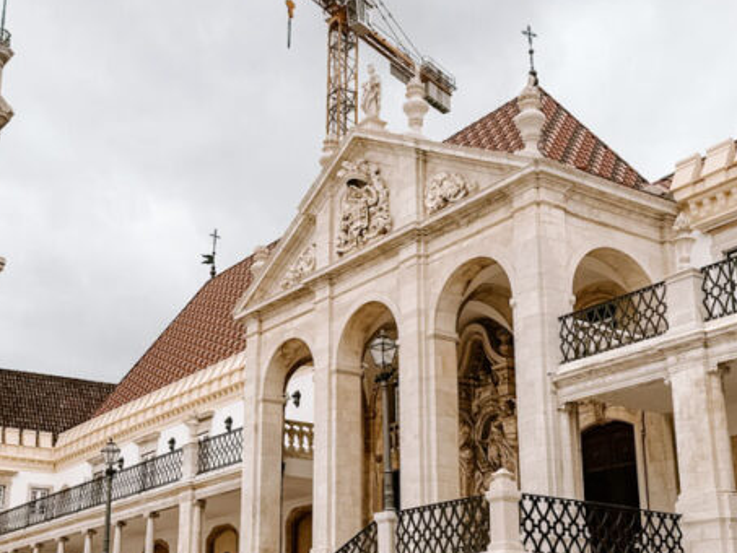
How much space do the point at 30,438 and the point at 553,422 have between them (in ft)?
90.8

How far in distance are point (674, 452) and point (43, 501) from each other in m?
20.8

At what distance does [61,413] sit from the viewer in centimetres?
4668

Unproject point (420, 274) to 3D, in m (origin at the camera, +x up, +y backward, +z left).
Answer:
(0.03, -20.35, -0.92)

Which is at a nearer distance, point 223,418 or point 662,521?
point 662,521

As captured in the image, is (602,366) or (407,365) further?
(407,365)

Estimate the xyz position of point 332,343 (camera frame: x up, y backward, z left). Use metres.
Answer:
(-1.32, -22.03, 0.70)

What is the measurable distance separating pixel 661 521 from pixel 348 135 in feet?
34.0

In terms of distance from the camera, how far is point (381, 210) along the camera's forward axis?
71.2ft

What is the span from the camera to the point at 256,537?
22507mm

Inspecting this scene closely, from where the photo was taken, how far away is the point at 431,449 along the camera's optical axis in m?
19.3

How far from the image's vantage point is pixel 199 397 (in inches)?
1261

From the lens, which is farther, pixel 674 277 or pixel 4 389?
pixel 4 389

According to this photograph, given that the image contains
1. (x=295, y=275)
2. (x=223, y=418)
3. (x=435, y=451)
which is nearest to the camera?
(x=435, y=451)

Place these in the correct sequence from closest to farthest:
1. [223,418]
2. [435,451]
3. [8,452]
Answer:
[435,451]
[223,418]
[8,452]

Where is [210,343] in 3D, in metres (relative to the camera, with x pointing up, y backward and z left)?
(-2.14, -35.76, 4.97)

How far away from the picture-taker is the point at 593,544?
15011mm

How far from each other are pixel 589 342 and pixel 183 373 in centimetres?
2078

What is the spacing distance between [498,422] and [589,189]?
5616mm

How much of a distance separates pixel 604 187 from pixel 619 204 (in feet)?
1.80

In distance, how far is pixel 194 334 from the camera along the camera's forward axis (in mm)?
37997

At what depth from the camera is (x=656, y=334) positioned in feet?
55.6

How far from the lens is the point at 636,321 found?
17.4m
